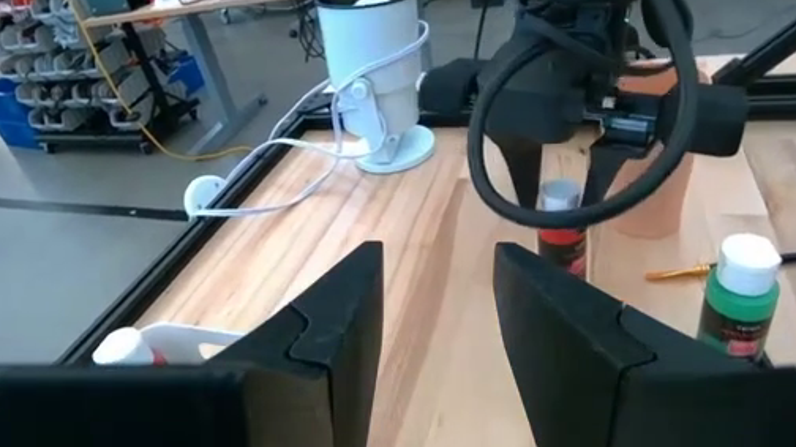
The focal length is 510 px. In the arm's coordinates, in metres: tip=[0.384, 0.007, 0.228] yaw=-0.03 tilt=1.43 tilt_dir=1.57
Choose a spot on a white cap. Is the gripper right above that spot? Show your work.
White cap: at (749, 262)
Spot straight below the gripper: below the image
Gap right in the image ≈ 0.156 m
Gap up in the image ≈ 0.125 m
Image right, in the arm's axes = (cos(yaw), sin(yaw)) = (cos(-0.03), sin(-0.03)) = (1.000, -0.030)
Image up, in the arm's axes = (-sin(yaw), cos(yaw)) = (0.030, 1.000)
Move = gap right * image right + gap up * image up = 0.156 * (1.000, -0.030) + 0.125 * (0.030, 1.000) = (0.160, 0.120) m
New position = tip + move = (0.384, 0.007) + (0.160, 0.120) = (0.544, 0.127) m
Distance to move = sqrt(0.160^2 + 0.120^2) = 0.200 m
Lined up (within 0.02 m)? 0.200 >= 0.02, so no
